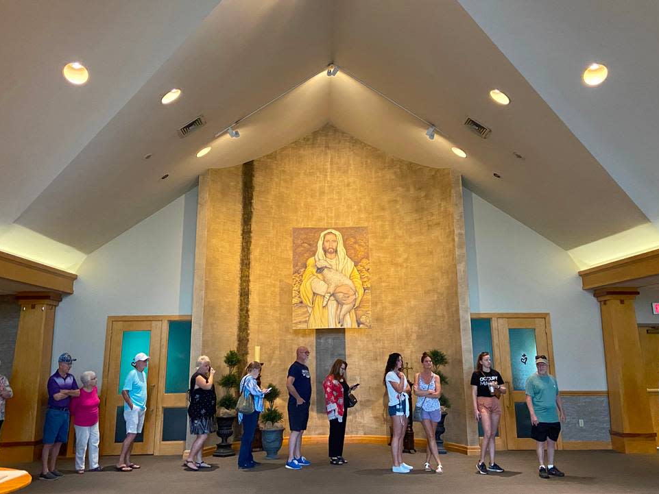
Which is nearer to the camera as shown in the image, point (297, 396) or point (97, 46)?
point (97, 46)

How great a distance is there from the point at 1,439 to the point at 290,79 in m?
6.51

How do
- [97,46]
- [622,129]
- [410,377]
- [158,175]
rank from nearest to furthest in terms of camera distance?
1. [97,46]
2. [622,129]
3. [158,175]
4. [410,377]

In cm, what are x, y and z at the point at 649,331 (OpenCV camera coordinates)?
(515, 136, 854)

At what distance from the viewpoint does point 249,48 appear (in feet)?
18.5

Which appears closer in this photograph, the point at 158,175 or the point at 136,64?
the point at 136,64

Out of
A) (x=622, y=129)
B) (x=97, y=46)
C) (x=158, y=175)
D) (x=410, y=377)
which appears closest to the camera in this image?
(x=97, y=46)

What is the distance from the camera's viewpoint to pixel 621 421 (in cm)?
760

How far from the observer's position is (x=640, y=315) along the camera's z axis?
835 centimetres

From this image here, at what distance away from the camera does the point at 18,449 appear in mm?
7129

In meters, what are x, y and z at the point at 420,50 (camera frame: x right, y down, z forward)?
(0.99, -2.14, 5.75)

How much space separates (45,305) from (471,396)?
6.29 metres

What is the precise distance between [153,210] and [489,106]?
519 centimetres

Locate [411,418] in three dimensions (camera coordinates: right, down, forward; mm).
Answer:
(1275, 2660, 8194)

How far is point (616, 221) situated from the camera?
6827 millimetres

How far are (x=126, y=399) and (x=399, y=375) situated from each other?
331 centimetres

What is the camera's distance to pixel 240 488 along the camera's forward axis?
5.45 metres

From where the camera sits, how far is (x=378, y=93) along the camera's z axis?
289 inches

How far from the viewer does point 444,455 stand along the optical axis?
7358 millimetres

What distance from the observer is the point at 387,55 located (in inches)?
247

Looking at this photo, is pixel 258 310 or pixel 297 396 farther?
pixel 258 310

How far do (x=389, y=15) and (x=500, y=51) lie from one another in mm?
1284

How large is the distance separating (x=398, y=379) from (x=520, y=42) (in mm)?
3737
